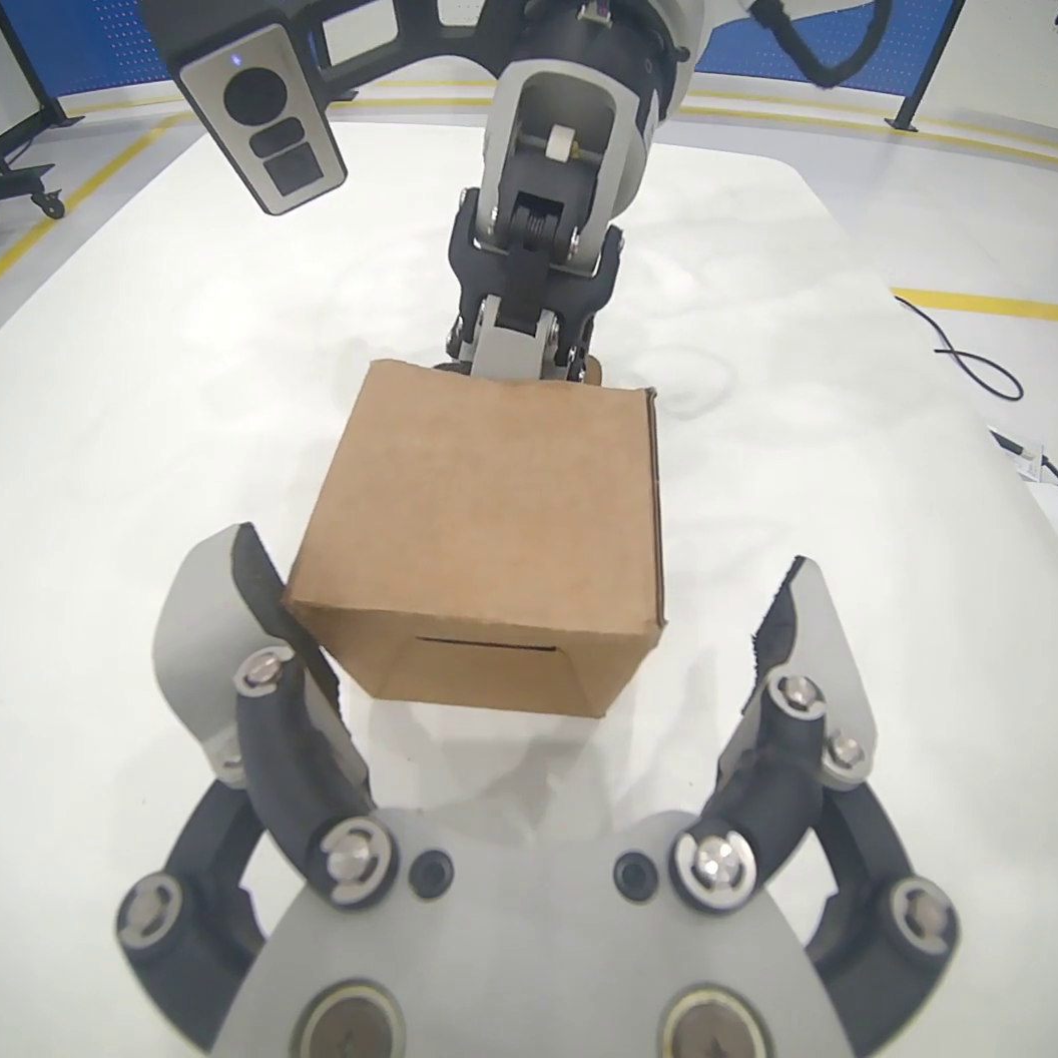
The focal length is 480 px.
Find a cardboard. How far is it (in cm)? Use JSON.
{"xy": [480, 552], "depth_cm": 10.9}
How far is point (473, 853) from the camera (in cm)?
6.1
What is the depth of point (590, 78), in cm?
12.2
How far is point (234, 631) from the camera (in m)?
0.080
